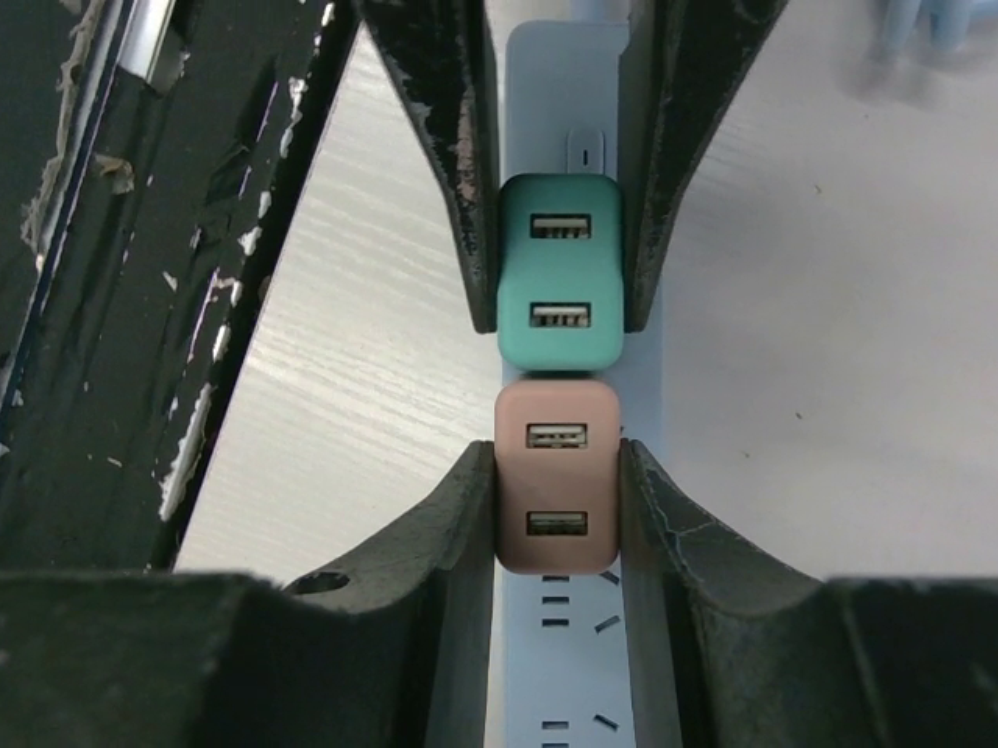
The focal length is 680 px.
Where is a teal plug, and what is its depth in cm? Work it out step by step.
Pixel: (562, 217)
Edges: (560, 175), (560, 371)
Apparent size = 371 - 175 = 196 px
True size ≈ 3.9 cm
Depth = focal length × true size / apparent size = 680 × 3.9 / 196 = 13.5 cm
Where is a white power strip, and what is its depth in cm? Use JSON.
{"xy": [562, 616], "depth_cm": 19.1}
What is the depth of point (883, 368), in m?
0.210
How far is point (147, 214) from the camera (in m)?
0.212
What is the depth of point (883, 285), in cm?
20.9
